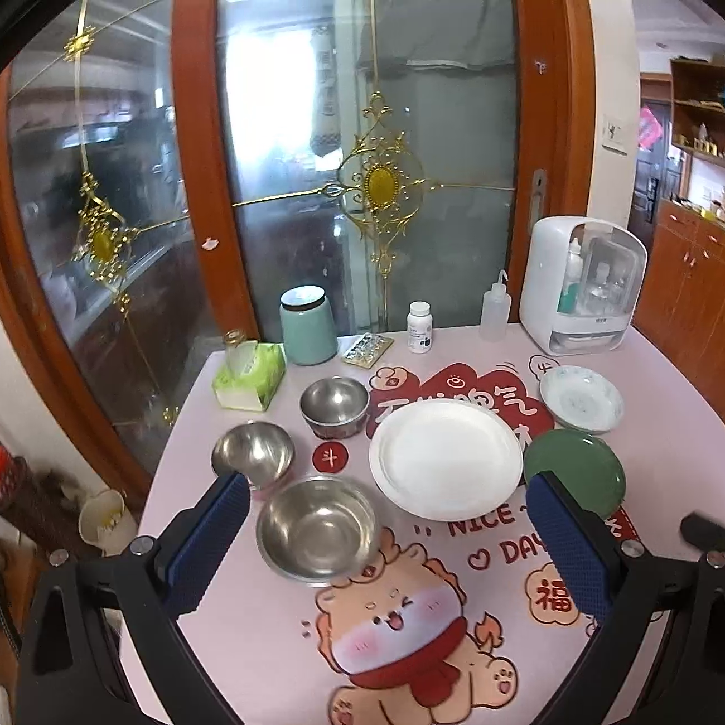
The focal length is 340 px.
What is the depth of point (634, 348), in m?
0.712
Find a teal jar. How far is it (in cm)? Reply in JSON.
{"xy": [307, 318], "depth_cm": 63.3}
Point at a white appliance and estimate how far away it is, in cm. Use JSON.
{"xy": [595, 318], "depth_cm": 61.5}
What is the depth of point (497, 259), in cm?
74.9
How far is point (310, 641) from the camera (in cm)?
30.0
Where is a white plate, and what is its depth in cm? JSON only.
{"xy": [443, 459], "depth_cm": 50.2}
